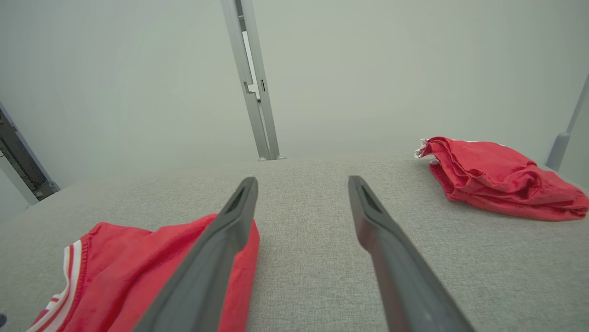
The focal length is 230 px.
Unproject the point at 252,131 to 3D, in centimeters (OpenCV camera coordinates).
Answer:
(-14.0, -11.2, 78.6)

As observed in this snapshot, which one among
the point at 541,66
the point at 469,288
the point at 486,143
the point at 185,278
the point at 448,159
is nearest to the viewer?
the point at 185,278

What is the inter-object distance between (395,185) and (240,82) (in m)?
0.569

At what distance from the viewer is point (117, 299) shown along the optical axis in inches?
7.09

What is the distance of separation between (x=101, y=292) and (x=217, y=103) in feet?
2.138

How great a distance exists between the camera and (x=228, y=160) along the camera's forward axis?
0.843 metres

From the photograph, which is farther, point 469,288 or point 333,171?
point 333,171

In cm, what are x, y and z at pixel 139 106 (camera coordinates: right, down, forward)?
(-53.1, -19.8, 77.2)

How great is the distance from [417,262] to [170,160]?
945 mm

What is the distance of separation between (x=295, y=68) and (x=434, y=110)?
0.452m

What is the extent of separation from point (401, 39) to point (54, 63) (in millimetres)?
1110

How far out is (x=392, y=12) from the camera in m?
0.594

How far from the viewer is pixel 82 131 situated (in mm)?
835

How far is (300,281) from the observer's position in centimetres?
22.5

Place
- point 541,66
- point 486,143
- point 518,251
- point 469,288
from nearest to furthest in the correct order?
point 469,288 < point 518,251 < point 486,143 < point 541,66

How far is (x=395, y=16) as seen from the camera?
597 millimetres

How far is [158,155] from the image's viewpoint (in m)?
0.858

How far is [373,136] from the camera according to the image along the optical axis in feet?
2.470

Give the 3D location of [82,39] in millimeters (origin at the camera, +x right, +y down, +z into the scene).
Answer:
(-665, -391, 680)

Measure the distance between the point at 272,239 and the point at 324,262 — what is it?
0.070 m

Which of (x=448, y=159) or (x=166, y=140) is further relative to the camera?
(x=166, y=140)

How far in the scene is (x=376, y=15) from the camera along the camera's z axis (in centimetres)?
60.1

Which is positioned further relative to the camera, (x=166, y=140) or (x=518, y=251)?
(x=166, y=140)
